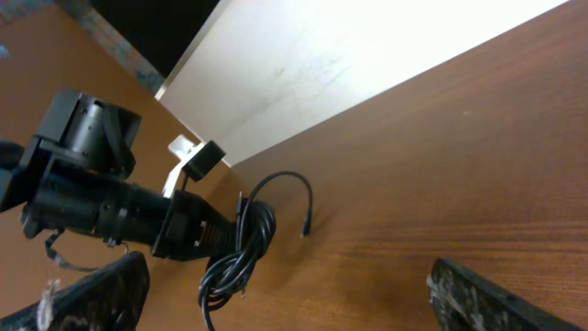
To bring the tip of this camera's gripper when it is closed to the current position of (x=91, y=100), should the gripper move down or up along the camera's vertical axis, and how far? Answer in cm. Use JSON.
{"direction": "up", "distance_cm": 9.2}

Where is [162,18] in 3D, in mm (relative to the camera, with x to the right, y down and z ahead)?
(-373, -419, 853)

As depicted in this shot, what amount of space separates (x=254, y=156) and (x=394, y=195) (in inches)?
27.77

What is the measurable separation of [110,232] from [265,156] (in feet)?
2.206

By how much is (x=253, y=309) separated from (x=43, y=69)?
3.063 feet

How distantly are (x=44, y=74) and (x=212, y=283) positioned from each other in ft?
3.021

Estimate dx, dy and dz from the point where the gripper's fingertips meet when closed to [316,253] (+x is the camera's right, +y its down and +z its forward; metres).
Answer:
(0.035, 0.088, 0.316)

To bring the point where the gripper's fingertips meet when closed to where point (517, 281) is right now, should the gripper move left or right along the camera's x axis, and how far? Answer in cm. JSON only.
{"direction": "right", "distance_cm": 16.8}

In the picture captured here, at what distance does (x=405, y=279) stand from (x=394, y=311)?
0.106 feet

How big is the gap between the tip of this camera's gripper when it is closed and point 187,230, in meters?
0.233

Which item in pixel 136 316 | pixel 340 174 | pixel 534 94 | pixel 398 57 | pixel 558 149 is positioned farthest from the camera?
pixel 398 57

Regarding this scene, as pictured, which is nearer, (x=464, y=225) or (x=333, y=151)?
(x=464, y=225)

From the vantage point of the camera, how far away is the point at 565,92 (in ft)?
1.009

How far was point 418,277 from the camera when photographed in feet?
0.911

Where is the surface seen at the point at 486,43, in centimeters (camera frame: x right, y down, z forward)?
(32.3, -19.9, 48.8)

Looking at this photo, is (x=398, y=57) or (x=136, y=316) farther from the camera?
(x=398, y=57)

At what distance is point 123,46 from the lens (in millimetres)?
989

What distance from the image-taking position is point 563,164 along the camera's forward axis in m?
0.257

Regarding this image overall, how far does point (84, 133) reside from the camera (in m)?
0.262

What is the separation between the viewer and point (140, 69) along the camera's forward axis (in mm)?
1029

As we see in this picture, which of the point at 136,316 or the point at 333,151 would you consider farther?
the point at 333,151

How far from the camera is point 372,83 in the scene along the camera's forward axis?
0.657 metres

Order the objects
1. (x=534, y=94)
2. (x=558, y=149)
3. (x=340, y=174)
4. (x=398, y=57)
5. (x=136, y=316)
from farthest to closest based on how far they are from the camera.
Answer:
1. (x=398, y=57)
2. (x=340, y=174)
3. (x=534, y=94)
4. (x=558, y=149)
5. (x=136, y=316)

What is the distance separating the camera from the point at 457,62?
50.9cm

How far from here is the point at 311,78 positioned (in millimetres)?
717

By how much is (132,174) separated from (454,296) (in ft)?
3.351

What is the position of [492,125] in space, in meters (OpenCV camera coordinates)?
(0.237, -0.045, 0.347)
